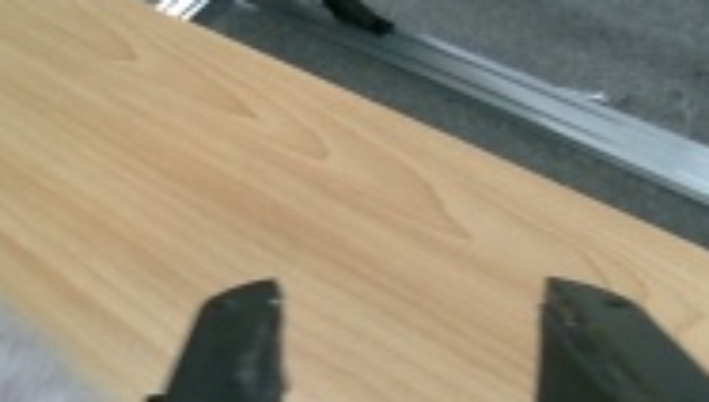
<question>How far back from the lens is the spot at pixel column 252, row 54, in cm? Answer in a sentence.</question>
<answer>The camera sees the spot at pixel column 252, row 54 at a depth of 46.3 centimeters.</answer>
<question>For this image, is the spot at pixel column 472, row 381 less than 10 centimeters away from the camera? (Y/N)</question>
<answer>N</answer>
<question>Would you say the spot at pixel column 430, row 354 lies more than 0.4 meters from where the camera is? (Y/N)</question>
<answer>N</answer>
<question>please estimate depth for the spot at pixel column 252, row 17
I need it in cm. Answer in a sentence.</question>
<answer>The estimated depth of the spot at pixel column 252, row 17 from the camera is 152.6 centimeters.</answer>
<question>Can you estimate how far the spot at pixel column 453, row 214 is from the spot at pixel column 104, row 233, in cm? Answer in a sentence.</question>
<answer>In the real scene, the spot at pixel column 104, row 233 and the spot at pixel column 453, row 214 are separated by 16.5 centimeters, point to point.</answer>
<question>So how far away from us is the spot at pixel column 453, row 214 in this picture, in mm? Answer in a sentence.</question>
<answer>In this image, the depth of the spot at pixel column 453, row 214 is roughly 374 millimeters.</answer>
